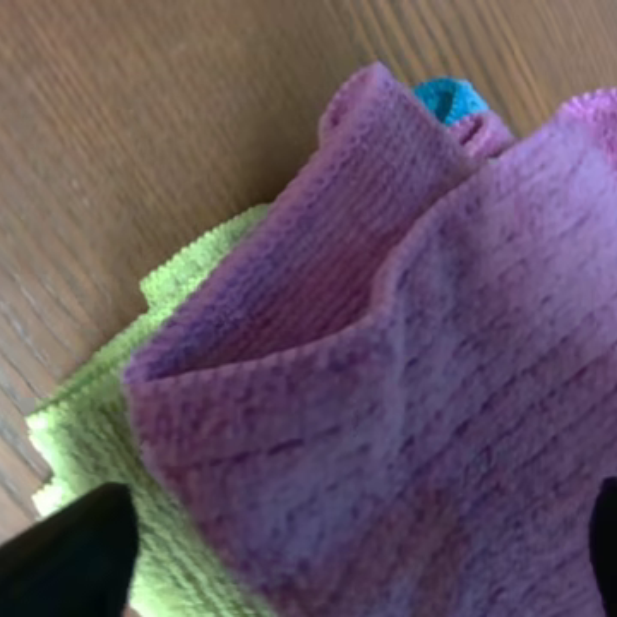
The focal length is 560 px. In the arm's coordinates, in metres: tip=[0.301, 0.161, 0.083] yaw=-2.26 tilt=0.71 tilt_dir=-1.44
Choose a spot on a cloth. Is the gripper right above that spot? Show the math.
Cloth: pixel (81, 436)
Going straight down, the gripper lands at: (201, 424)
Offset right in the image ≈ -0.037 m
Offset up in the image ≈ 0.004 m
Image right, in the arm's axes = (cos(yaw), sin(yaw)) = (cos(-2.26), sin(-2.26)) = (-0.636, -0.772)
Image up, in the arm's axes = (-sin(yaw), cos(yaw)) = (0.772, -0.636)
Move = offset right × image right + offset up × image up = -0.037 × (-0.636, -0.772) + 0.004 × (0.772, -0.636) = (0.027, 0.026) m
New position = tip + move = (0.301, 0.161) + (0.027, 0.026) = (0.328, 0.187) m
Length of the move = √(0.027² + 0.026²) = 0.037 m
Lined up (within 0.02 m)? 0.037 ≥ 0.02, so no
